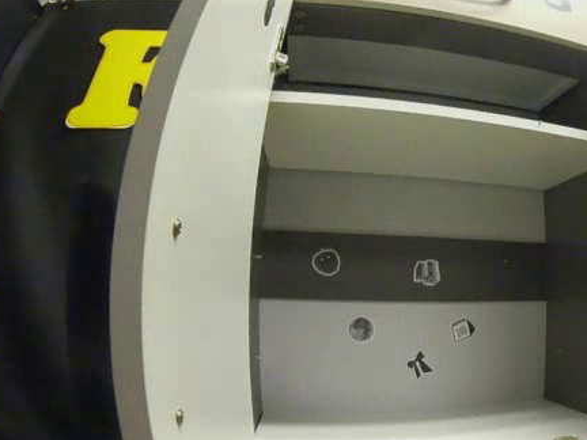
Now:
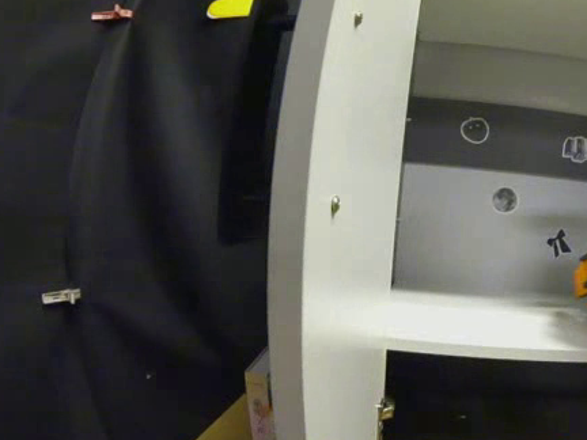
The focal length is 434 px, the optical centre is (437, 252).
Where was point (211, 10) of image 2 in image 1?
[70, 117]
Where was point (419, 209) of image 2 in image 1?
[278, 345]
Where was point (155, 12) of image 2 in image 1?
[18, 112]
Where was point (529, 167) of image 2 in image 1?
[382, 295]
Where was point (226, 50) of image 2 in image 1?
[83, 163]
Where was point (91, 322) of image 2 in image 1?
out of view
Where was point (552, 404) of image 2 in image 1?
out of view
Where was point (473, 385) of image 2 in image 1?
out of view
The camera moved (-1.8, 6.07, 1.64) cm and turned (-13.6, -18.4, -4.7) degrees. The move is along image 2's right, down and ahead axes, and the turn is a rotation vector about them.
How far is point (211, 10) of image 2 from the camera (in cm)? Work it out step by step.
In image 1: (70, 117)
Lens distortion: too large to triangulate
Estimated depth ≈ 74.7 cm
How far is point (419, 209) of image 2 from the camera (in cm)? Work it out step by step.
In image 1: (278, 345)
Lens distortion: too large to triangulate
Estimated depth ≈ 68.0 cm
